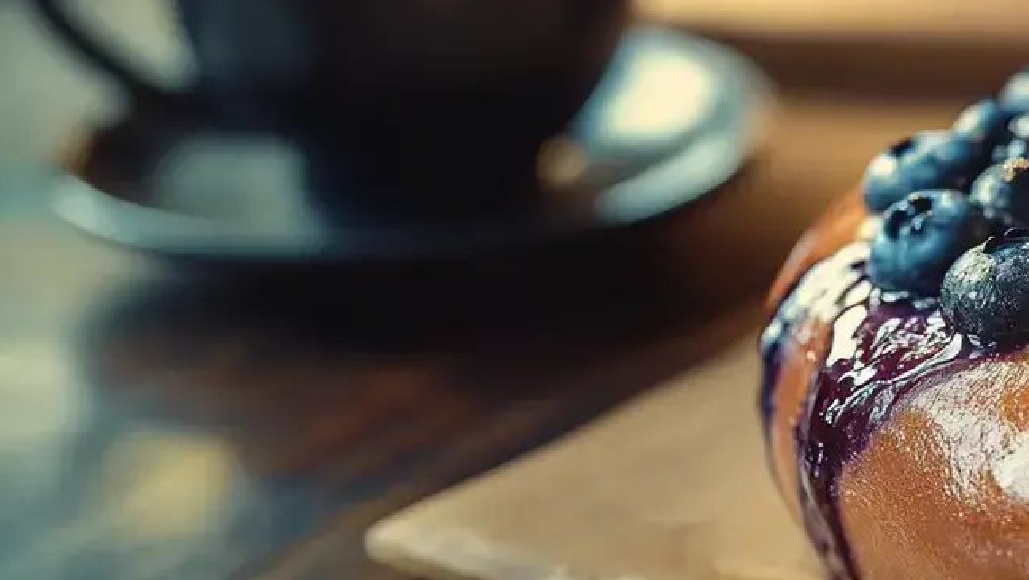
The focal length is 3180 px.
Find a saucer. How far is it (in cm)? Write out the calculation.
Location: (581, 175)
Edge pixels: (61, 216), (759, 131)
Apparent size = √((759 − 61)² + (216 − 131)²) = 703 px
Real size ≈ 12.1 cm
Depth = focal length × real size / apparent size = 3180 × 12.1 / 703 = 54.7 cm
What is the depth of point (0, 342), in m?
0.510
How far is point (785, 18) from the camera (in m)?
0.651
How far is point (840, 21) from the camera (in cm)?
64.8
